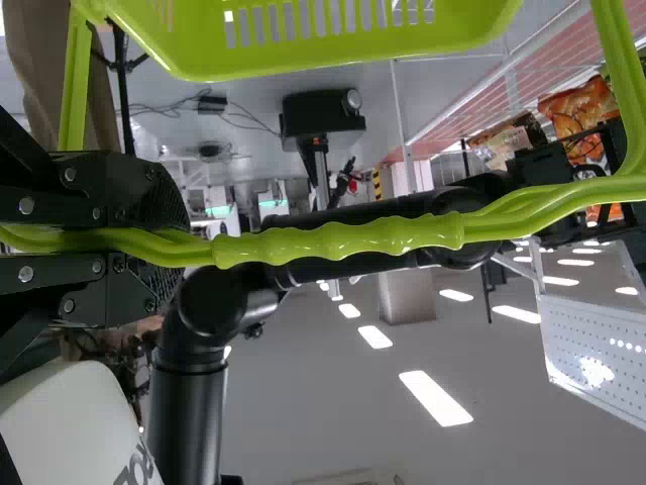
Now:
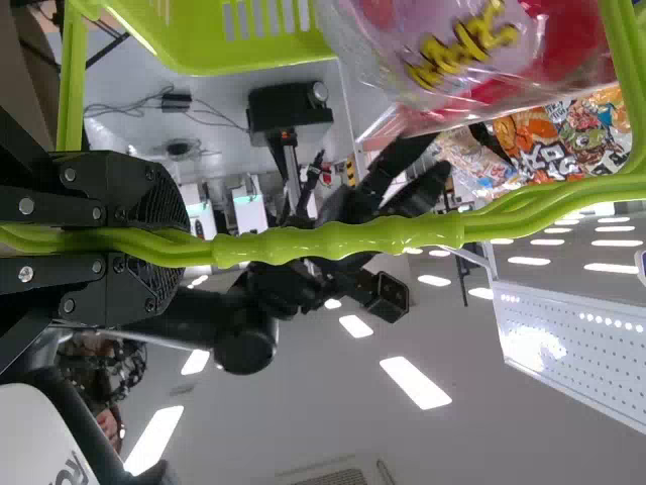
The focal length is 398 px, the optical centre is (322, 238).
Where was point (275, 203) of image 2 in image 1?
[298, 209]
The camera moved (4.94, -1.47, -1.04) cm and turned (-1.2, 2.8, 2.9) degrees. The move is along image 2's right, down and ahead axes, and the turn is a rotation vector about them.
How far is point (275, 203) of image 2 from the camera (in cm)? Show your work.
Match in image 1: (298, 209)
Lens distortion: small
Corrected for the turn = (298, 209) rotated by (1.2, -2.8, -2.9) degrees = (277, 202)
Shift in x = 277 - 275 = 2 px, too small to triangulate
Depth by eye ≈ 618.5 cm
